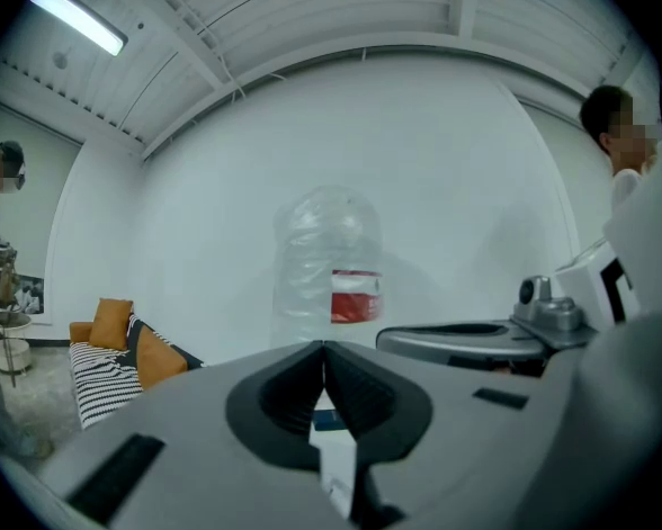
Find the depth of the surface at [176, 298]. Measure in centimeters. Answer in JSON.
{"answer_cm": 84.5}
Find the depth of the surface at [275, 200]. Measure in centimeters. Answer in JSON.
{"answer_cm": 72.9}
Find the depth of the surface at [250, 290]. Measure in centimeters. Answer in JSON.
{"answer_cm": 69.8}
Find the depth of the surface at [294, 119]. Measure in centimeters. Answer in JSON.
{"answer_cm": 79.3}
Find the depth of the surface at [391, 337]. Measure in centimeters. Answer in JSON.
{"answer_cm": 10.7}
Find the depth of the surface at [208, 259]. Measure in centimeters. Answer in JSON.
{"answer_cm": 79.7}
